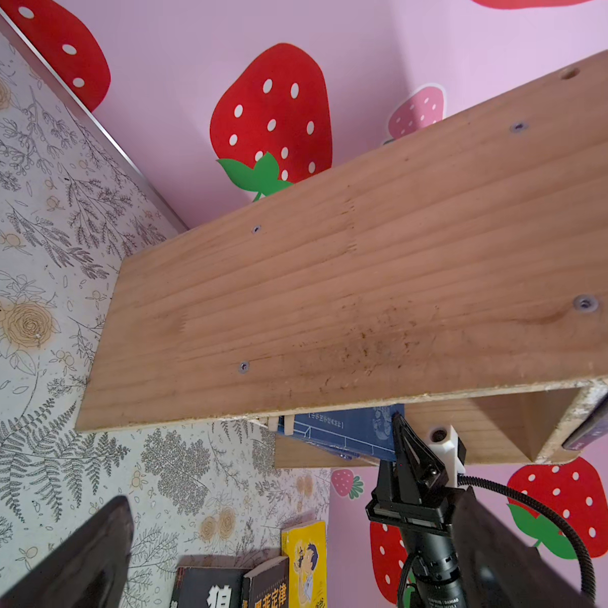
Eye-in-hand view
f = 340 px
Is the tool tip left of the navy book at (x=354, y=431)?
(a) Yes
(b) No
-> a
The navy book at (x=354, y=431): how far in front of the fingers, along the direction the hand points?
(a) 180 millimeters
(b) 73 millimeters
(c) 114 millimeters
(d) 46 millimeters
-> a
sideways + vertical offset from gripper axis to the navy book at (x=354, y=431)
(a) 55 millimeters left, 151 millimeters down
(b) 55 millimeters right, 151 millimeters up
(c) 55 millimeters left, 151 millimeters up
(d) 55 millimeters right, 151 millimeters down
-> d
